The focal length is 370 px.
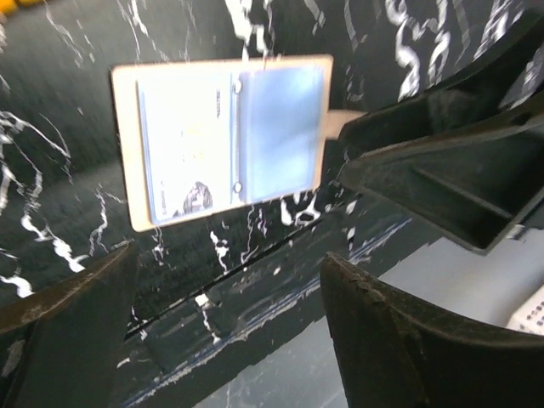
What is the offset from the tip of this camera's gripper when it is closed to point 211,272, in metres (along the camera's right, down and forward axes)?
(-0.031, 0.036, 0.147)

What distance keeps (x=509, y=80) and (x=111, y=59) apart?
0.223m

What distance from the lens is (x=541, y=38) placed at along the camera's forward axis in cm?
20.9

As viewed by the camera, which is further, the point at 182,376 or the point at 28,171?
the point at 182,376

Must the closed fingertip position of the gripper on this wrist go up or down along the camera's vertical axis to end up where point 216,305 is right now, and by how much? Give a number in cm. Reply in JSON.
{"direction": "down", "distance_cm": 6.9}

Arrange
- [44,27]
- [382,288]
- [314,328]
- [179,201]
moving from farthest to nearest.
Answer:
[314,328]
[179,201]
[44,27]
[382,288]

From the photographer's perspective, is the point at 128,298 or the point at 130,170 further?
the point at 130,170

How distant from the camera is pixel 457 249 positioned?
525mm

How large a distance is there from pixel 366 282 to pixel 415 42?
289mm

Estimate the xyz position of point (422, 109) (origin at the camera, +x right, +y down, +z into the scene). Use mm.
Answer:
(90, -57, 233)

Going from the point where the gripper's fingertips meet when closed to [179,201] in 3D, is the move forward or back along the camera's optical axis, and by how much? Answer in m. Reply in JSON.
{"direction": "forward", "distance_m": 0.096}

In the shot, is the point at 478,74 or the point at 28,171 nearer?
the point at 28,171

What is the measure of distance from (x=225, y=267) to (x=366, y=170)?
15.4 cm

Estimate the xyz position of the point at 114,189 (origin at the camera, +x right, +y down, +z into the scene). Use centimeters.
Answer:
(-10.0, -0.9, 22.3)

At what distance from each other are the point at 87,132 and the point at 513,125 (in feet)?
0.690

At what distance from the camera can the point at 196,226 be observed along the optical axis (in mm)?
269

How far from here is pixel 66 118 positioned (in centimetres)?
19.3

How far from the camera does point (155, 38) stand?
0.672 ft

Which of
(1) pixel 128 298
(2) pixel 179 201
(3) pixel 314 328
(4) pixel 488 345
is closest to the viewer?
(4) pixel 488 345

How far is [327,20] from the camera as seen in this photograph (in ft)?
0.878

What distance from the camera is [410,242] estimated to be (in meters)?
0.447

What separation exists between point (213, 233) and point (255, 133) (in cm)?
8.2

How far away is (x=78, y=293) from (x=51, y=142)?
14.2cm

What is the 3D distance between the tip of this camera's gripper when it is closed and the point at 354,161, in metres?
0.088

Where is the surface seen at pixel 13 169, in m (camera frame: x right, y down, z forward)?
(-0.142, -0.019, 0.186)

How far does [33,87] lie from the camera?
178 mm

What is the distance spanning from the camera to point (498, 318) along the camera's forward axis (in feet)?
2.430
